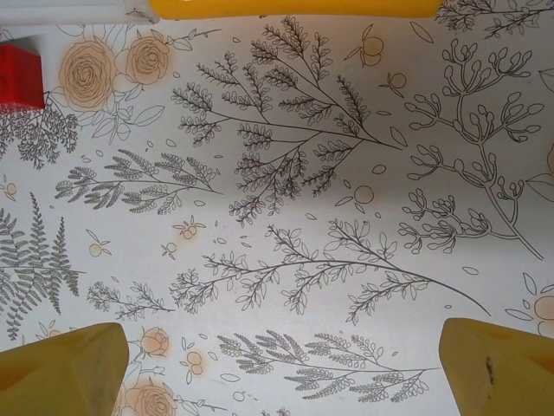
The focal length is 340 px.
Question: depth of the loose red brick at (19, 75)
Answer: 19.2 cm

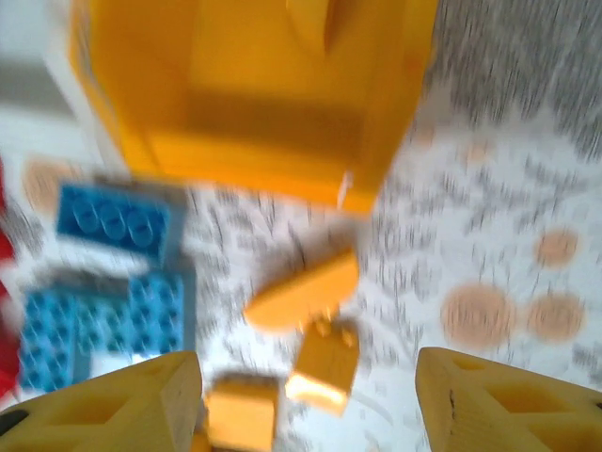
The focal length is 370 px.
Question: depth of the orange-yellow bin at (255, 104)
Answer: 20.0 cm

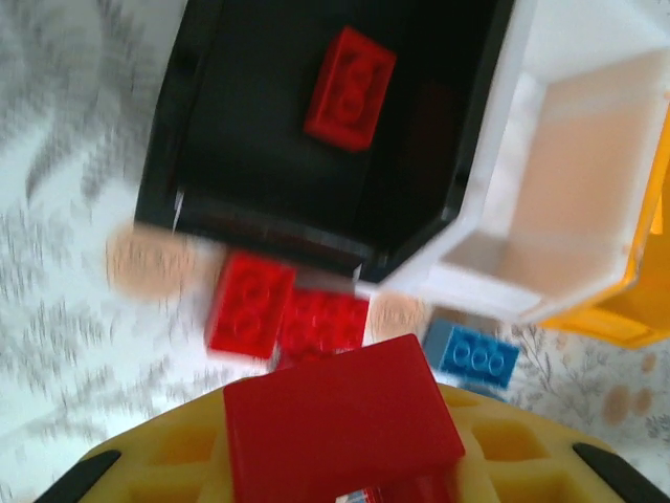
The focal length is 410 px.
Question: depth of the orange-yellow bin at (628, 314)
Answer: 30.6 cm

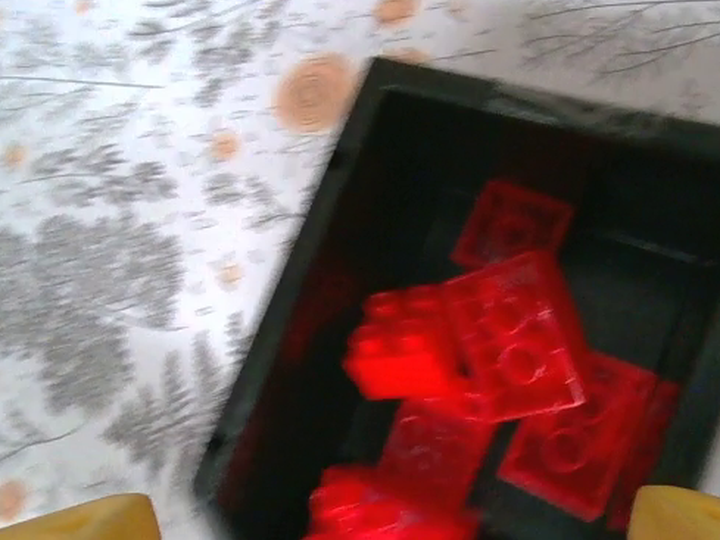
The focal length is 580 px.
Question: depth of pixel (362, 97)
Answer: 17.5 cm

